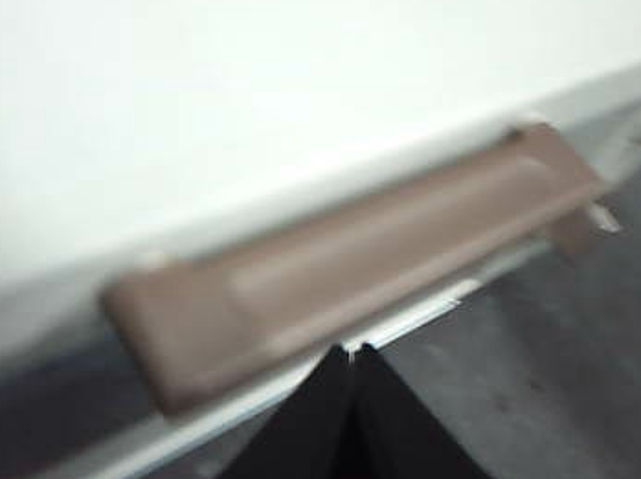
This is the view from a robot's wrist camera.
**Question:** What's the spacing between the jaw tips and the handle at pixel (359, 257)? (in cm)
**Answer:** 6.0 cm.

